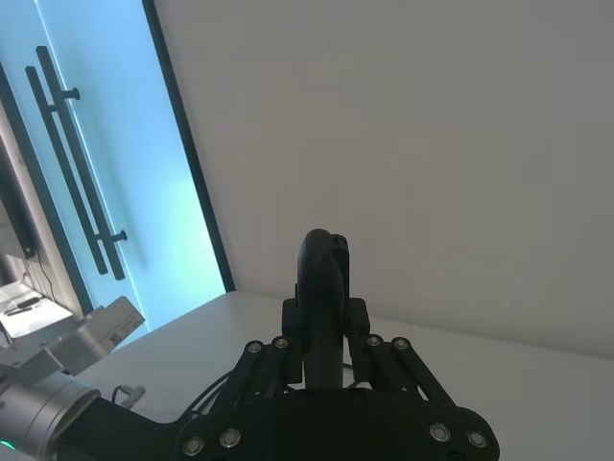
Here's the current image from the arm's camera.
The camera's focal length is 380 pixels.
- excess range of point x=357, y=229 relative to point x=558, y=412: 226 millimetres
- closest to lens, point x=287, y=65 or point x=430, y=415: point x=430, y=415
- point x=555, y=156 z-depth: 395 millimetres
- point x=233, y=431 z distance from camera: 100 millimetres
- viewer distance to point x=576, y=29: 352 millimetres
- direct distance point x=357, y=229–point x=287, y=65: 278 millimetres
